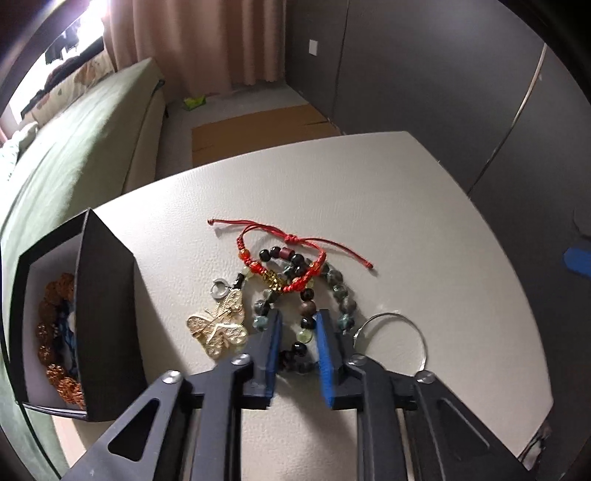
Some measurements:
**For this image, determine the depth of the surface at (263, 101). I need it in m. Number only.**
1.10

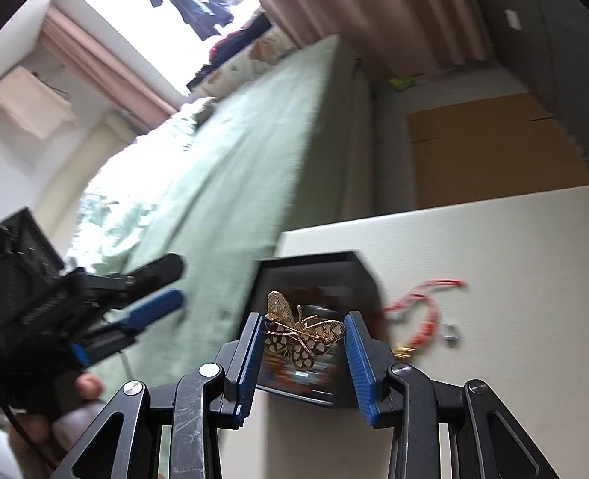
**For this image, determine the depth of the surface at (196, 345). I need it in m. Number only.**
0.32

